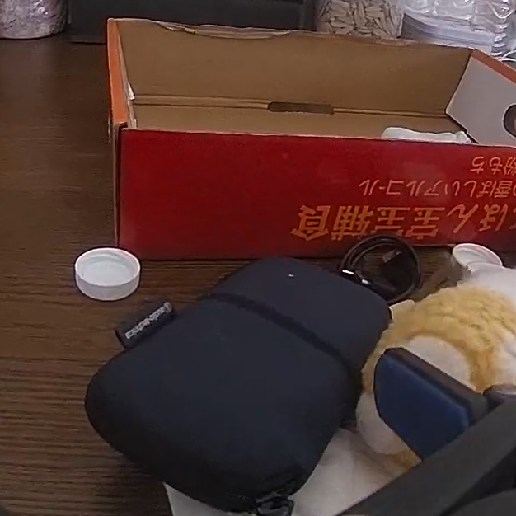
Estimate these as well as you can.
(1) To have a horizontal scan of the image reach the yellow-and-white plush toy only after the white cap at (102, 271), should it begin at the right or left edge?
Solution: left
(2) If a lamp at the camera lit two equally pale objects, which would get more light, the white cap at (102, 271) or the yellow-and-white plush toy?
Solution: the yellow-and-white plush toy
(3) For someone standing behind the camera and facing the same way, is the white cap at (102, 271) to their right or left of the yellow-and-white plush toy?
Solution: left
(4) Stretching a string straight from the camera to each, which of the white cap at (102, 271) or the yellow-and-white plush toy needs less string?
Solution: the yellow-and-white plush toy
